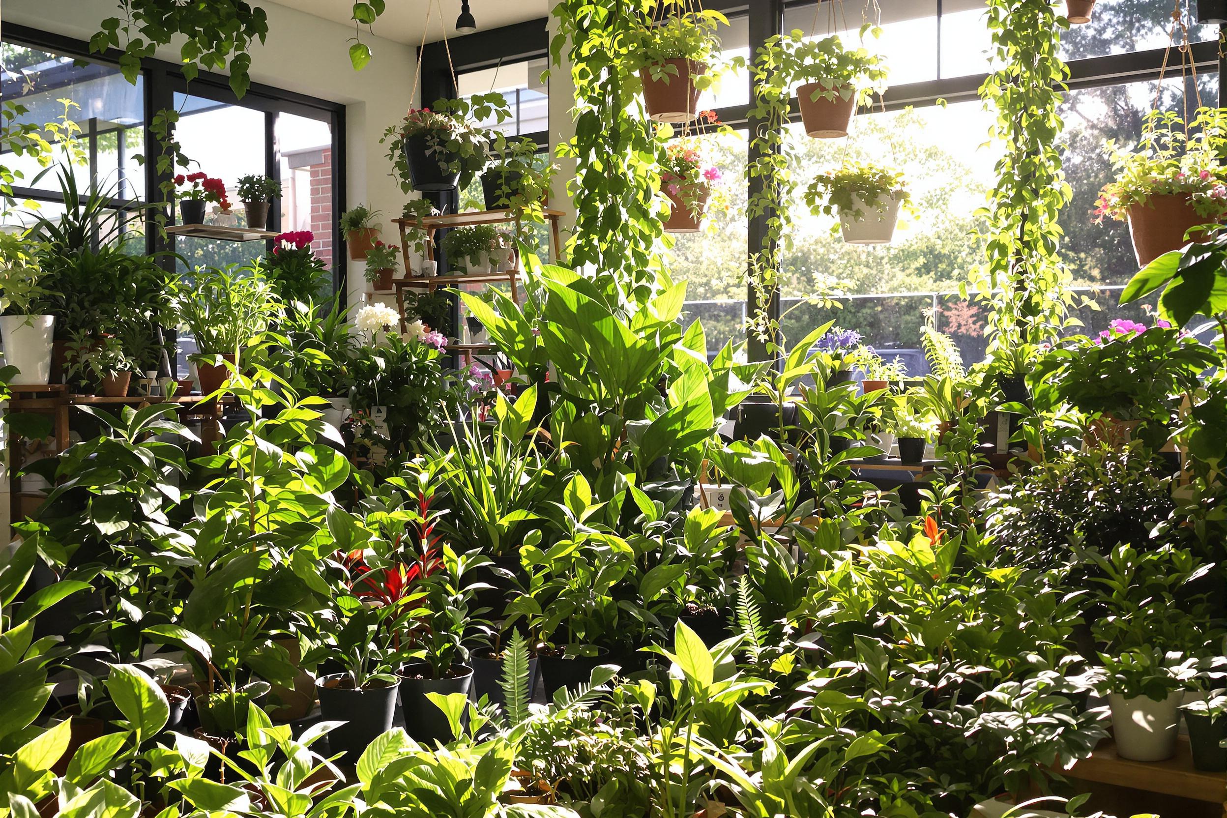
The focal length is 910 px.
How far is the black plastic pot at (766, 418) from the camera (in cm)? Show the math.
Edges: (735, 422), (799, 421)
True size ≈ 18.2 cm
Size in the image = √((799 − 735)² + (422 − 421)²) = 64 px
Distance = focal length × true size ÷ size in the image = 910 × 18.2 ÷ 64 = 258.8 cm
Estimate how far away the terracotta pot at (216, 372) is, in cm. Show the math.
Edges: (208, 354), (208, 394)
True size ≈ 17.2 cm
Size in the image = 394 − 354 = 40 px
Distance = focal length × true size ÷ size in the image = 910 × 17.2 ÷ 40 = 391.3 cm
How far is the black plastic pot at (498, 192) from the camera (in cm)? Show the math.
Edges: (479, 177), (522, 177)
True size ≈ 22.3 cm
Size in the image = 522 − 479 = 43 px
Distance = focal length × true size ÷ size in the image = 910 × 22.3 ÷ 43 = 471.9 cm
